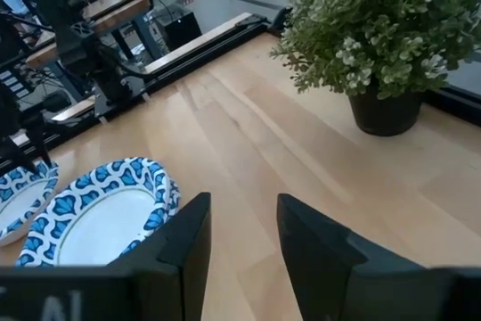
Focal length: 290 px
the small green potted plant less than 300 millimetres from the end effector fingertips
Yes.
